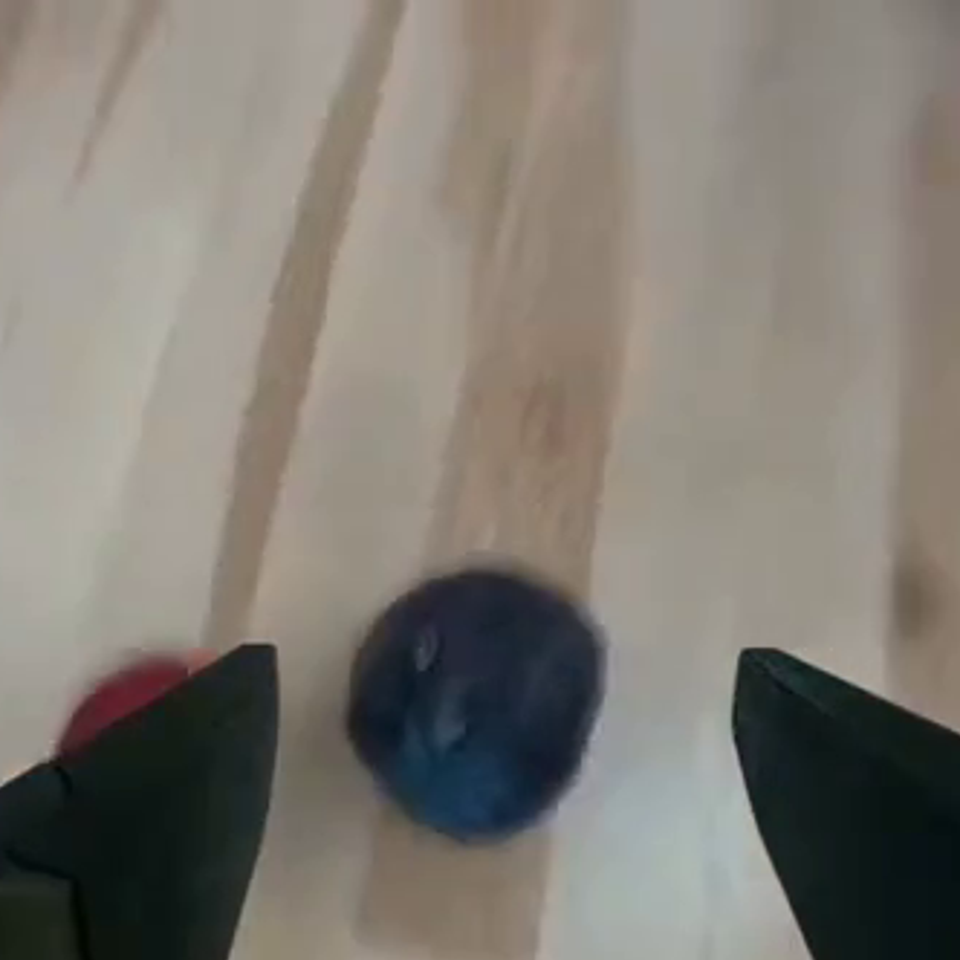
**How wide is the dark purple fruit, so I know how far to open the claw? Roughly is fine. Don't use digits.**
Six centimetres.

